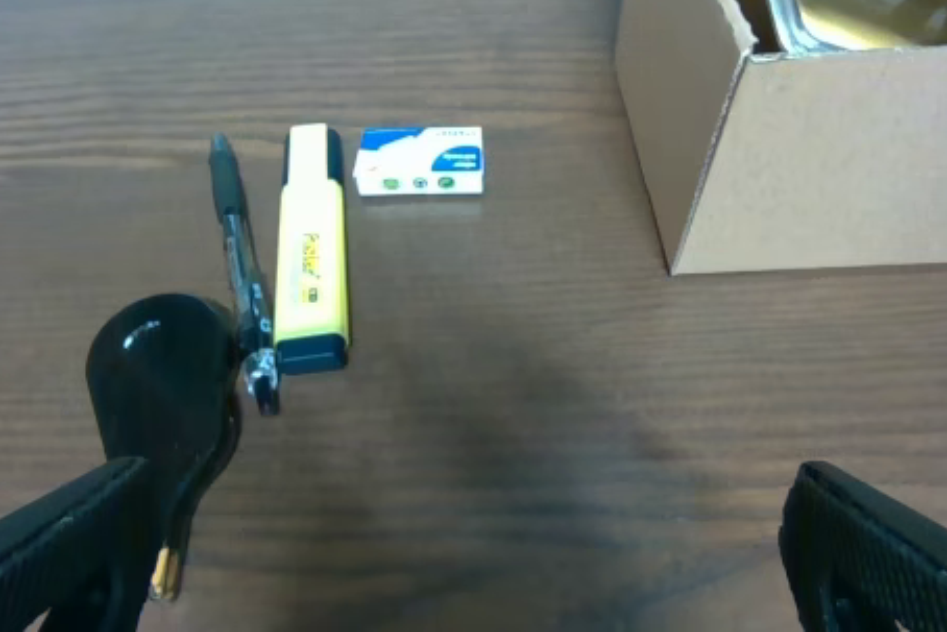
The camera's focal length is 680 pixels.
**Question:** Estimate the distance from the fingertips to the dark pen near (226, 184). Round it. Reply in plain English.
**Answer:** Close to 9 inches.

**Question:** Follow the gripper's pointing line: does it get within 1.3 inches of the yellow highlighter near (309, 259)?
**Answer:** no

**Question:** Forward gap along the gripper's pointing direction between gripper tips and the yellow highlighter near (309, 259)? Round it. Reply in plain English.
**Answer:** That'd be 6 inches.

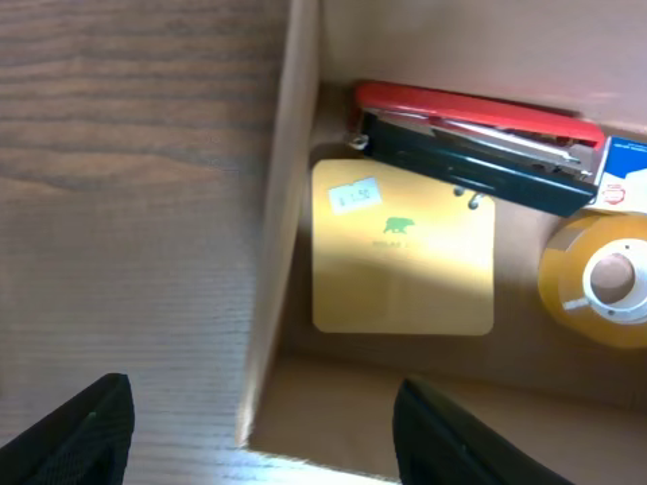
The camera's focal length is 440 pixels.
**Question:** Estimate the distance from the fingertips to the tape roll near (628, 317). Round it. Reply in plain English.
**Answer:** Close to 7 inches.

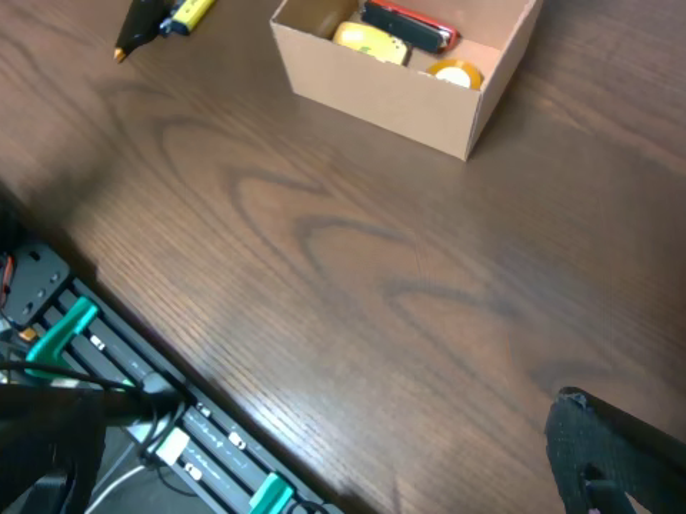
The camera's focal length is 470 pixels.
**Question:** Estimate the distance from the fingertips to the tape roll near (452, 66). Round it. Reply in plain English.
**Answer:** Close to 17 inches.

